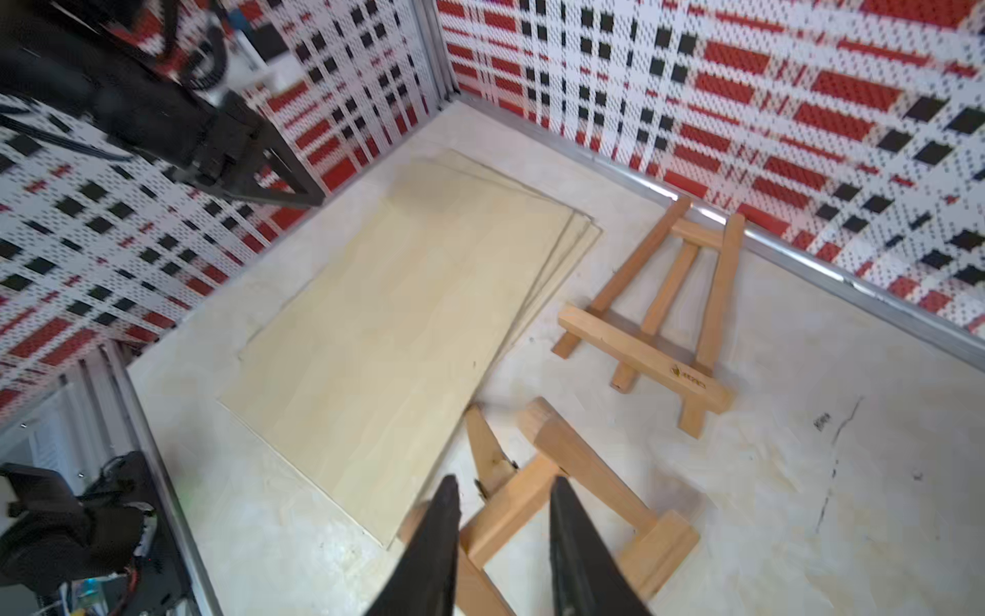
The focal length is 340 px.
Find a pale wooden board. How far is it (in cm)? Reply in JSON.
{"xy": [364, 368], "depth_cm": 44.7}
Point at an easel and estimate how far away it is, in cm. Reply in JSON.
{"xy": [517, 491], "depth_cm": 17.9}
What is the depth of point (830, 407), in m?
0.365
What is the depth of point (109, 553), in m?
0.356
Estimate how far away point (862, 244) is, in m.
0.432
